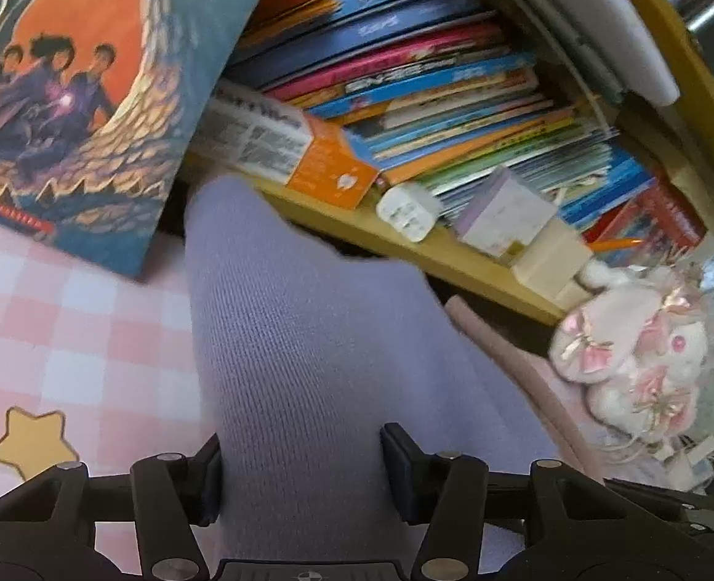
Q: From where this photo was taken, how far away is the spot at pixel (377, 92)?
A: About 32.3 cm.
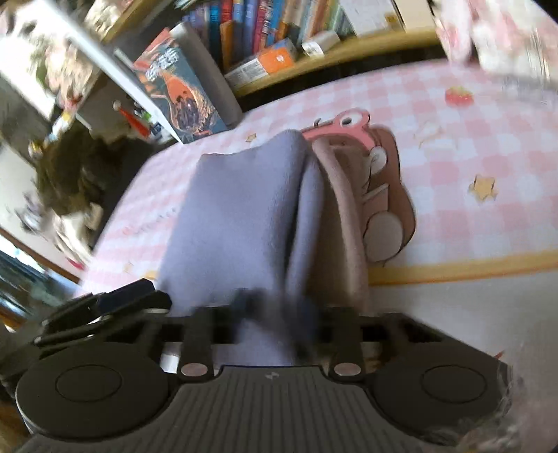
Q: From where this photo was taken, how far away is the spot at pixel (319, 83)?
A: About 38.8 cm.
